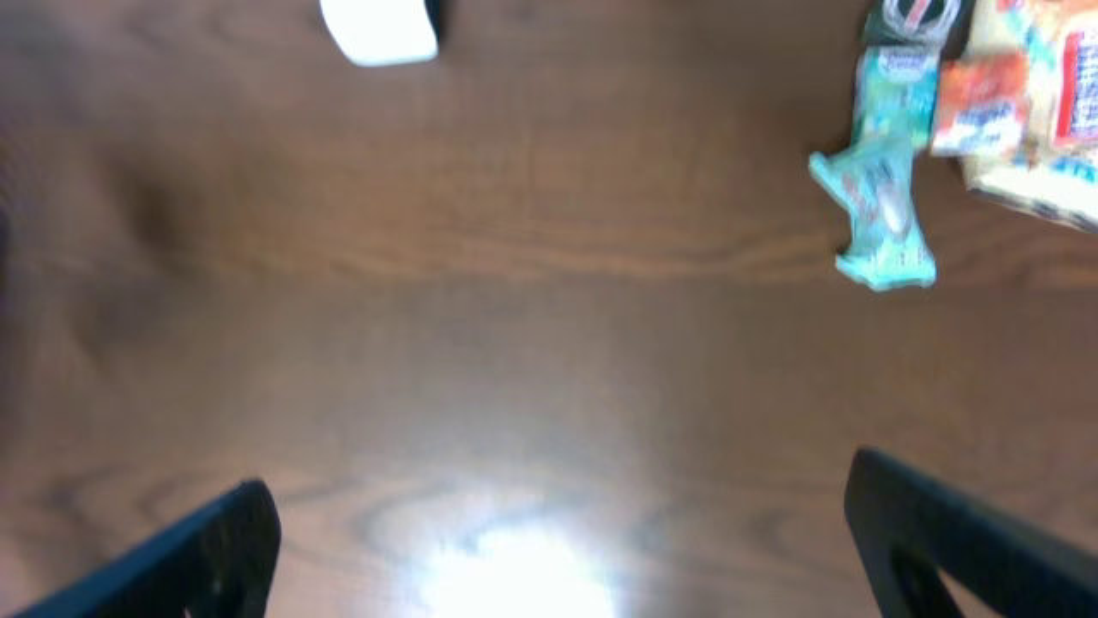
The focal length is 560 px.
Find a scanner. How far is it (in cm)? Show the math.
Pixel: (381, 31)
Edges: (330, 33), (441, 33)
Size in the image = 441 - 330 = 111 px
Actual size ≈ 9.6 cm
Distance = focal length · actual size / size in the image = 560 · 9.6 / 111 = 48.4 cm
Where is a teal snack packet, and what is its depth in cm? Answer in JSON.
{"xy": [884, 189], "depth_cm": 41.3}
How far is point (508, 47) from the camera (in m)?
0.514
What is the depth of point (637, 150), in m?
0.487
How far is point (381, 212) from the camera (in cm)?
51.1
